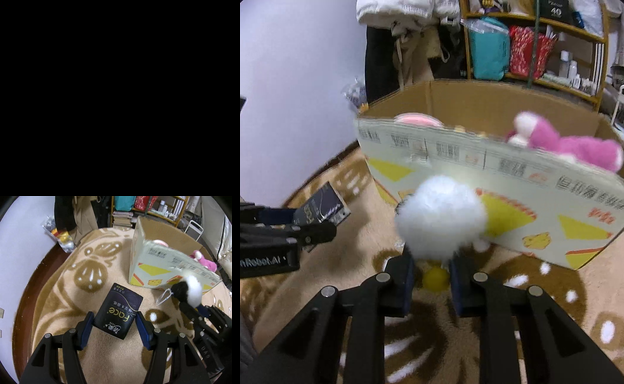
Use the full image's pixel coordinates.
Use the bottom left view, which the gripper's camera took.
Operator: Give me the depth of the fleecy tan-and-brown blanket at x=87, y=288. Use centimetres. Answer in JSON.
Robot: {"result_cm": 19.8}
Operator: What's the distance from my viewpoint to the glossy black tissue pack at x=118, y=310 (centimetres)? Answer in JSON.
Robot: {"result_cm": 10.7}
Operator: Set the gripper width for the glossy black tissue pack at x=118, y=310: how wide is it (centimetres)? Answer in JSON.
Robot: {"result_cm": 4.6}
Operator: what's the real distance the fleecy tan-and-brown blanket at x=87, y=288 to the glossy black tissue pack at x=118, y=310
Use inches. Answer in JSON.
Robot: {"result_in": 4.6}
